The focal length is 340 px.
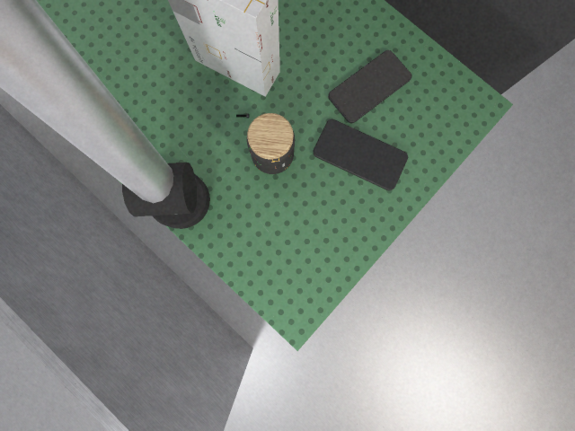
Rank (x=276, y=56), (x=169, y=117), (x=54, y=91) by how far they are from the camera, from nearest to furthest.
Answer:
(x=54, y=91) → (x=276, y=56) → (x=169, y=117)

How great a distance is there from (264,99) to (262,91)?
0.019 m

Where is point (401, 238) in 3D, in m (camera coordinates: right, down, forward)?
(0.426, 0.086, 1.259)

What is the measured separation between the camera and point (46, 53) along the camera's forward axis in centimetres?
22.4

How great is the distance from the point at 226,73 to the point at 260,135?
185 mm

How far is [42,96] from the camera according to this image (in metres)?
0.243

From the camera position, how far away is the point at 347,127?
60.8 cm

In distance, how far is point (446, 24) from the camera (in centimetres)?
84.7

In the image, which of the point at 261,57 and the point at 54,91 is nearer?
the point at 54,91

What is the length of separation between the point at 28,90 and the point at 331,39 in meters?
0.543

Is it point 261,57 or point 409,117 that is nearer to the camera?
point 261,57

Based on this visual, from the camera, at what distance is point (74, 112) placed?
0.883 feet

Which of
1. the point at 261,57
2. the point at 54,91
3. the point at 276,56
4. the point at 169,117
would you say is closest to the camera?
the point at 54,91

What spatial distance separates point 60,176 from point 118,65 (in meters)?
0.705

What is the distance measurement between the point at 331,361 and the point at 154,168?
3.393 ft

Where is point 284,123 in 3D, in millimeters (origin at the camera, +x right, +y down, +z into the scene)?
(-5, -141, 513)

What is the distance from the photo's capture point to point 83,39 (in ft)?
2.087

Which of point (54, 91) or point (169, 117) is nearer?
point (54, 91)

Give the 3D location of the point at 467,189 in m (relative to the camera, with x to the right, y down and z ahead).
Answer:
(0.690, -0.101, 1.285)

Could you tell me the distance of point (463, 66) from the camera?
2.078 feet

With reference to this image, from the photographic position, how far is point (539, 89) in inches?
52.75

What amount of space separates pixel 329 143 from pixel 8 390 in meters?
1.417

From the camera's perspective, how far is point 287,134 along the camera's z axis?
1.675 feet
